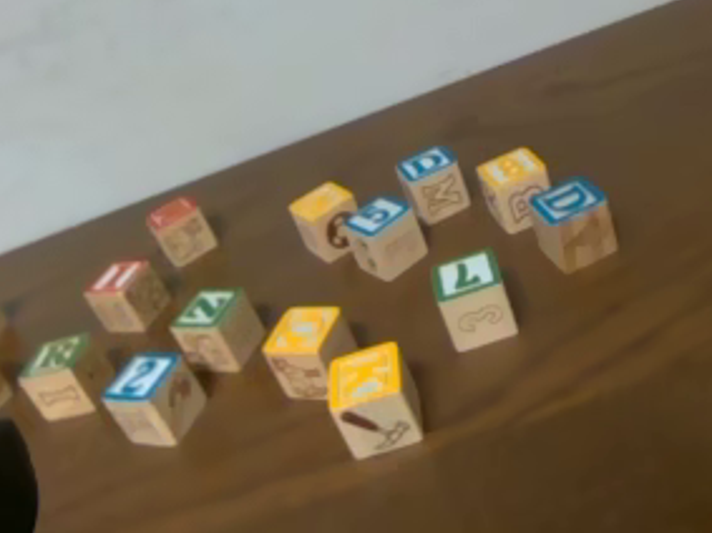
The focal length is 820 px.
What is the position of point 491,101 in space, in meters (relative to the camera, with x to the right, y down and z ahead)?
(0.098, -0.118, 0.569)

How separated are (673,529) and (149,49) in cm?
46.8

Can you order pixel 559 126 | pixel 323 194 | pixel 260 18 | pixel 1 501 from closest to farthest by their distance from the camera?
pixel 1 501 < pixel 323 194 < pixel 559 126 < pixel 260 18

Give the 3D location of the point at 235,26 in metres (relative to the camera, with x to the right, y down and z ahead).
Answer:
(-0.085, -0.173, 0.580)

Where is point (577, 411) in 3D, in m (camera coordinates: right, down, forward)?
(0.088, 0.056, 0.321)

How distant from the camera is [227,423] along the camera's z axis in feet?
1.293

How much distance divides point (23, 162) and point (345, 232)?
30.1 cm

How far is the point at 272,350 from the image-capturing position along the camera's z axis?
37.5cm

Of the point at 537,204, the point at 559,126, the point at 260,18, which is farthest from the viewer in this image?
the point at 260,18

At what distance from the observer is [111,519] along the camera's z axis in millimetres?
372

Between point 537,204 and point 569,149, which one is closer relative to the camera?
point 537,204

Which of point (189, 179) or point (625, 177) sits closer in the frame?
point (625, 177)

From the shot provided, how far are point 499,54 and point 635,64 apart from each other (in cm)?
11.2

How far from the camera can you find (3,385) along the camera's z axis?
475mm

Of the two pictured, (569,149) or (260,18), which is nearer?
(569,149)

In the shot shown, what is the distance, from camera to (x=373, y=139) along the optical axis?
0.586 meters

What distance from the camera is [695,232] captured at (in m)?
0.380

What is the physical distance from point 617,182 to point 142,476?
0.924 ft

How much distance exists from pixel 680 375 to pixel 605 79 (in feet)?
0.935

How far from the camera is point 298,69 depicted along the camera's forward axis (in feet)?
1.974

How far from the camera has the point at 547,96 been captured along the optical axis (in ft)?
1.793

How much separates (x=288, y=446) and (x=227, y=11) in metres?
0.337

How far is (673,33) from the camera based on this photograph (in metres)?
0.558
